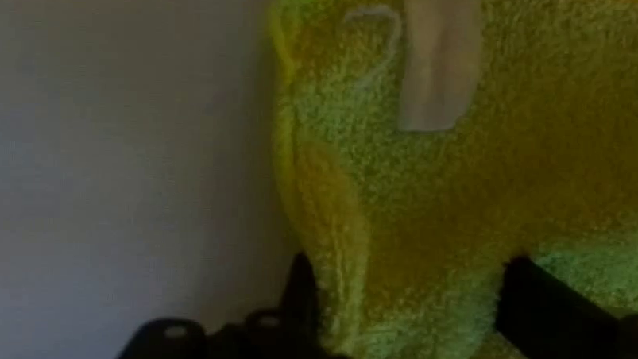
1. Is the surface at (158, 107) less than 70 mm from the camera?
no
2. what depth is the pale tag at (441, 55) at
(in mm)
162
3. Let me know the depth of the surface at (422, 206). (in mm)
166
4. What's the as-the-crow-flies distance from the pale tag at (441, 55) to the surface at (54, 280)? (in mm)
128
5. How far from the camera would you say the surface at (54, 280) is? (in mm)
168
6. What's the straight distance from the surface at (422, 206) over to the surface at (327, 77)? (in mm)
45
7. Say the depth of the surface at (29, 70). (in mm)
159
